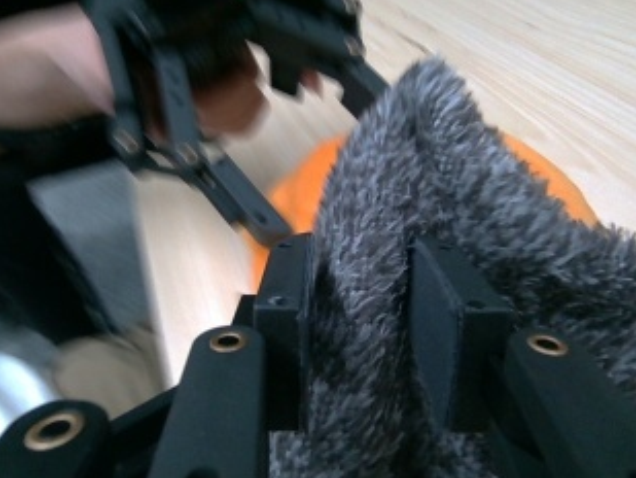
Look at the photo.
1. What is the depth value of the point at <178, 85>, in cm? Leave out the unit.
16.7
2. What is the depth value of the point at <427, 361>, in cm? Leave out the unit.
8.6
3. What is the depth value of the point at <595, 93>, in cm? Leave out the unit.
29.1
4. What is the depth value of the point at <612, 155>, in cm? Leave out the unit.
25.5
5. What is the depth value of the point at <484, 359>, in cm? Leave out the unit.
7.3
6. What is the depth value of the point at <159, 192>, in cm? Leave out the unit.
33.3
